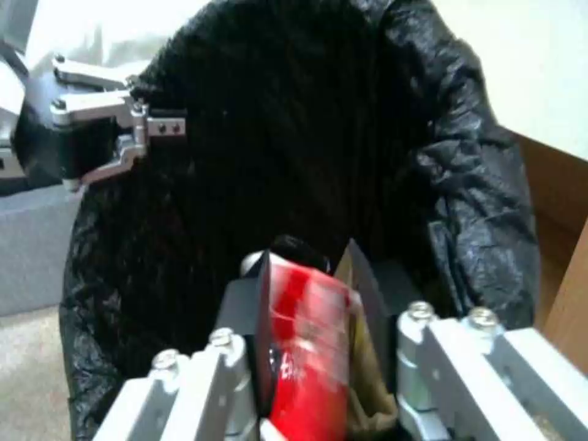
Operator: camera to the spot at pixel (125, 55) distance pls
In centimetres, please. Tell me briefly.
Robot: Along the camera's viewing axis, the spot at pixel (125, 55) is 46 centimetres out.
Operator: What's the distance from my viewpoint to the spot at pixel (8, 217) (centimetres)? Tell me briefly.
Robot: The distance from the camera to the spot at pixel (8, 217) is 51 centimetres.
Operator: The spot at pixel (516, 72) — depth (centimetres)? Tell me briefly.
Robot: From where the picture was taken, the spot at pixel (516, 72) is about 33 centimetres away.
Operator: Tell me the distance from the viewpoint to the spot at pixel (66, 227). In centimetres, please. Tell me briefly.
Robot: In this image, the depth of the spot at pixel (66, 227) is roughly 55 centimetres.
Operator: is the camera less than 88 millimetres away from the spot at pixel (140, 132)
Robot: No
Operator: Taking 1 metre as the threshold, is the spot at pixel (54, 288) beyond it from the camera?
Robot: No
